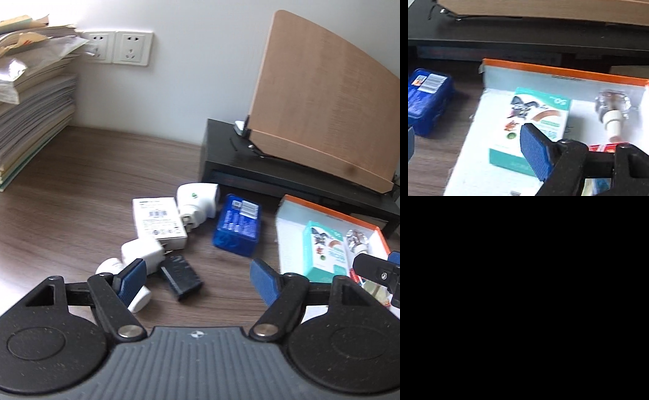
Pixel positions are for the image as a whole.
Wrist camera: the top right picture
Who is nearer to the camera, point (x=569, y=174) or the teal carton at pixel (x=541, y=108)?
point (x=569, y=174)
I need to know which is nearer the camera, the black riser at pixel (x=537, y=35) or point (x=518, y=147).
point (x=518, y=147)
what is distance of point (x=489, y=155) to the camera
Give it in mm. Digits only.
283
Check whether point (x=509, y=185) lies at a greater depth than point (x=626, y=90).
No.
